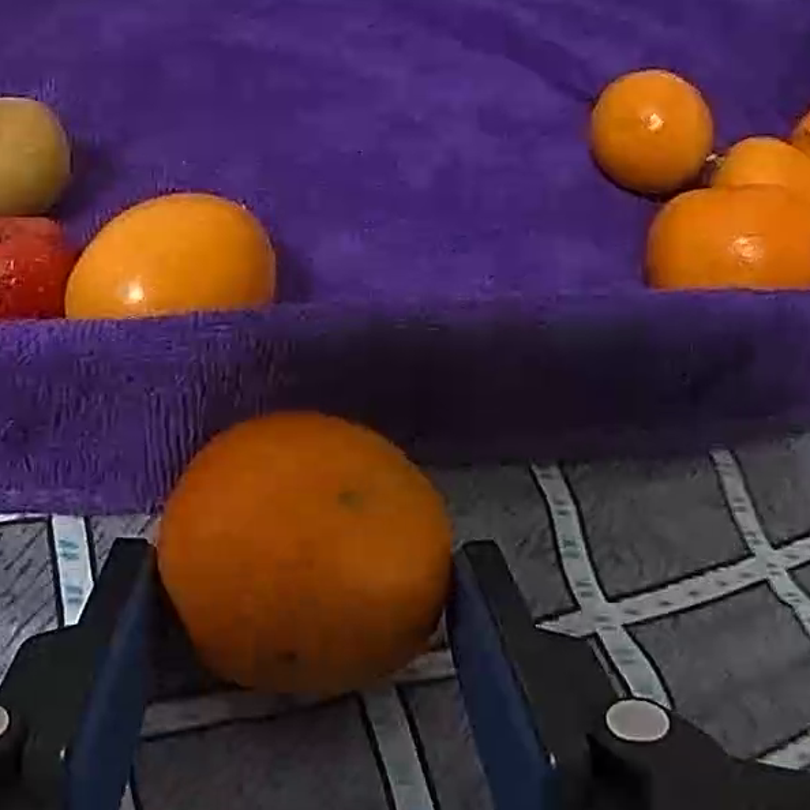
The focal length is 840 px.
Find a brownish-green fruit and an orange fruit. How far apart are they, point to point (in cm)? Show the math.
Brownish-green fruit: pixel (4, 150), depth ~ 14.9 cm
Orange fruit: pixel (307, 544), depth ~ 10.1 cm
Difference in the image plane ~ 8.4 cm
Depth difference = 14.9 - 10.1 = 4.8 cm
Distance = sqrt(difference in the image plane**2 + depth difference**2) = sqrt(8.4**2 + 4.8**2) = 9.7 cm
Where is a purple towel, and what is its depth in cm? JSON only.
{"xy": [360, 52], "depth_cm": 22.5}
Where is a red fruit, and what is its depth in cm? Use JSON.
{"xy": [12, 267], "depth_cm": 13.3}
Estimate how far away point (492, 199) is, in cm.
19.2
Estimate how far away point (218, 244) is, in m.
0.132
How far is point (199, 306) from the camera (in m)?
0.126
